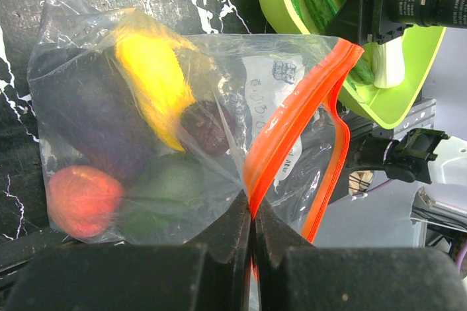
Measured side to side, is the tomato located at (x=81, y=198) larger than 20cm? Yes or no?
No.
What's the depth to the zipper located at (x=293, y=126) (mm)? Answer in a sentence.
The range from the camera to the zipper located at (x=293, y=126) is 122mm.
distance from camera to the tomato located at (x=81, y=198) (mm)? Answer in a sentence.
The camera is separated from the tomato located at (x=81, y=198) by 271mm.
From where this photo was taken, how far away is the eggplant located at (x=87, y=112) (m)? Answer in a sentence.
The depth of the eggplant located at (x=87, y=112) is 0.270m.
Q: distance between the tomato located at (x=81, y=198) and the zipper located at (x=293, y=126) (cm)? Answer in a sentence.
Going straight from the tomato located at (x=81, y=198) to the zipper located at (x=293, y=126) covers 24.2cm.
